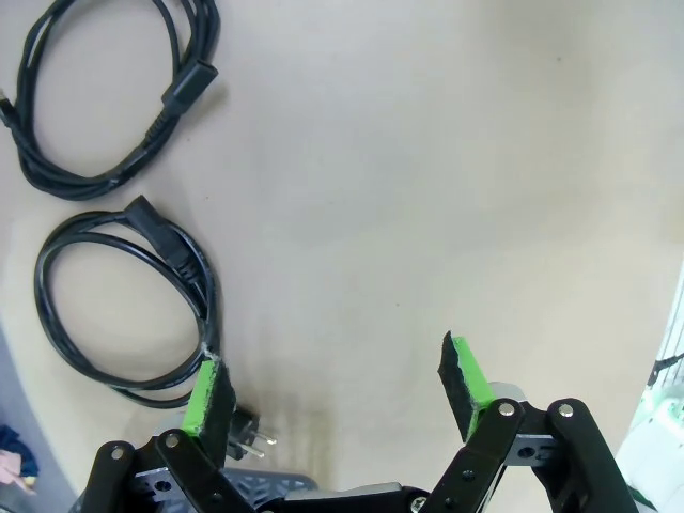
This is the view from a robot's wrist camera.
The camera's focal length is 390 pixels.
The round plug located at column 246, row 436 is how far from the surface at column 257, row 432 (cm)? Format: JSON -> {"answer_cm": 1.7}
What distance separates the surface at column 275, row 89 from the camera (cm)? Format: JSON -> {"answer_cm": 20.6}
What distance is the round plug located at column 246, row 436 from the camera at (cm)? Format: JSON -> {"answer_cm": 24.8}
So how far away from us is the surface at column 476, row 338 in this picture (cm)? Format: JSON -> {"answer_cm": 25.5}
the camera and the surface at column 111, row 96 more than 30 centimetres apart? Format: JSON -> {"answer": false}
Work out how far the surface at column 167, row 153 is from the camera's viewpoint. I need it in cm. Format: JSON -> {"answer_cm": 21.6}
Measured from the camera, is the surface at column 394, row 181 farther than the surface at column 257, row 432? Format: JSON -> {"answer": false}
